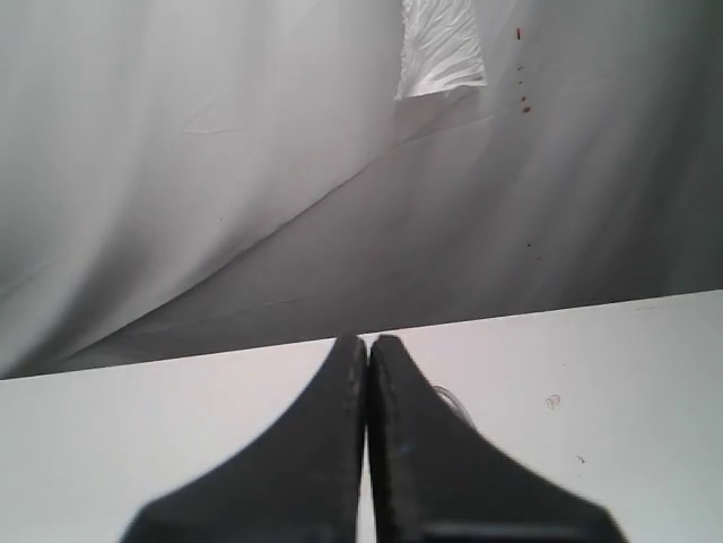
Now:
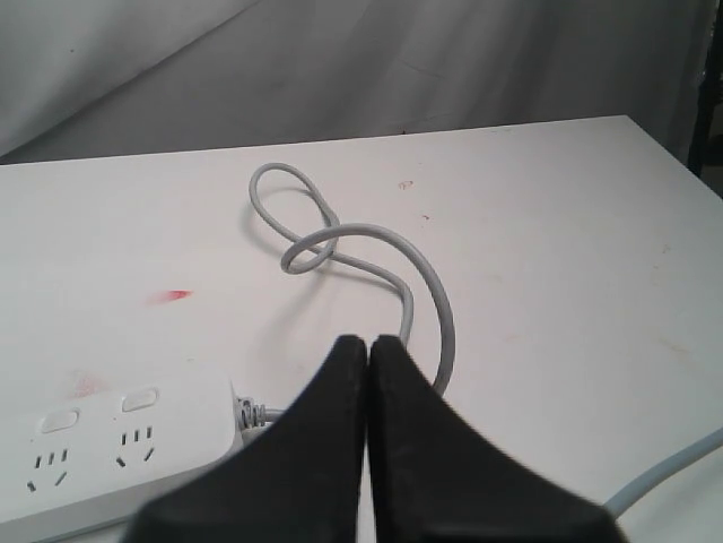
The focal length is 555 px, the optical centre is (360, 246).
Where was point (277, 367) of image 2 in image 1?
out of view
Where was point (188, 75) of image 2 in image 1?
[320, 223]
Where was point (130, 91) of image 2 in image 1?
[272, 242]
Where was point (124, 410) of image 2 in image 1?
out of view
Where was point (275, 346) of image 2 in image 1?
out of view
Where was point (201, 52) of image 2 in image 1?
[331, 204]
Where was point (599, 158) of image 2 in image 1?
out of view
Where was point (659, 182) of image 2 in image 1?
out of view
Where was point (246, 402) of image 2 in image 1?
out of view
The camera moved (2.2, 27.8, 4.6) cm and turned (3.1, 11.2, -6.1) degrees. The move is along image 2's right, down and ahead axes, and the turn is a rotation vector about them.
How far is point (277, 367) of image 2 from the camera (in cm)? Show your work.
In image 1: out of view, so can't triangulate
Depth: about 37.3 cm
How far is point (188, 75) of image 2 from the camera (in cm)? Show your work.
In image 1: (320, 223)
Lens distortion: small
With the camera's turn undone = (320, 223) rotated by (-3.1, -11.2, 6.1) degrees = (209, 243)
Shift in y = 243 - 75 = 168 px
Pixels from centre = 243 - 246 = -3 px
Depth = (focal length * move down - pixels from centre * move ahead) / shift = (555 * 27.8 - (-3) * 4.6) / 168 = (15429 - (-13.8)) / 168 = 15442.8 / 168 = 91.9 cm
